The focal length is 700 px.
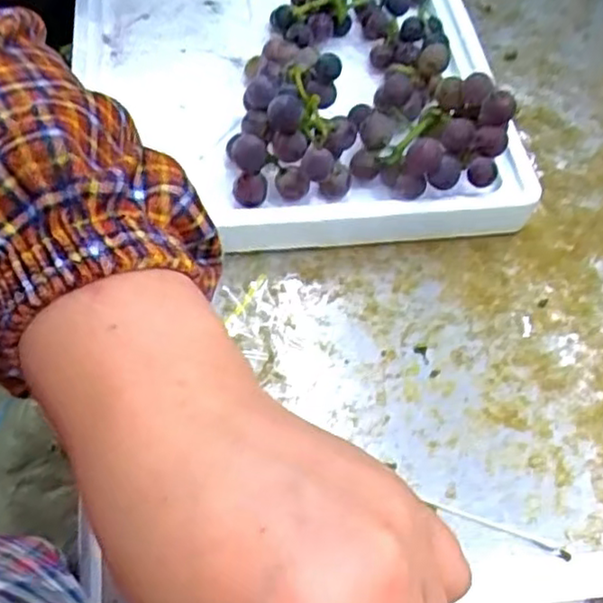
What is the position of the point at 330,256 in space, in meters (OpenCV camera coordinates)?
(0.023, -0.037, 0.575)

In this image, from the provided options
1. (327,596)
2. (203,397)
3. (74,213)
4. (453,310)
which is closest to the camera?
(327,596)

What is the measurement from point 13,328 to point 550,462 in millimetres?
401

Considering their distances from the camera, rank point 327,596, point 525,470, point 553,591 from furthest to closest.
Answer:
point 525,470 > point 553,591 > point 327,596

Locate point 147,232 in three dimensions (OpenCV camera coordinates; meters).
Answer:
(-0.047, -0.021, 0.211)

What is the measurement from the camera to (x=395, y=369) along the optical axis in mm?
519

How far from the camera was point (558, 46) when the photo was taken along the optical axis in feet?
2.33

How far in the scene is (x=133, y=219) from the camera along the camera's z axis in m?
0.21

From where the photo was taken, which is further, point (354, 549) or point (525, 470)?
point (525, 470)

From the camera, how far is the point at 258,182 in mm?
559

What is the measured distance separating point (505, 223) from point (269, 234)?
0.19 m

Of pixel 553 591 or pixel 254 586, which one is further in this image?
pixel 553 591

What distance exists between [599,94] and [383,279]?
0.31m

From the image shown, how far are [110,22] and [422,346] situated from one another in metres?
0.46

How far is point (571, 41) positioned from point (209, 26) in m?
0.36

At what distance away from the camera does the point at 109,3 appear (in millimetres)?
746

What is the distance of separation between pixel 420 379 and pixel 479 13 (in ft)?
1.32

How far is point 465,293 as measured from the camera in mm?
559

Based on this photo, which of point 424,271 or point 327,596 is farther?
point 424,271

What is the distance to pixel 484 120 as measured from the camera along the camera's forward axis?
1.843ft

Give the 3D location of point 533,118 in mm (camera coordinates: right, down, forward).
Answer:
(213, -168, 660)

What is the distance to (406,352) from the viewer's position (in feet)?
1.73

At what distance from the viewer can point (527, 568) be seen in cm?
42.5
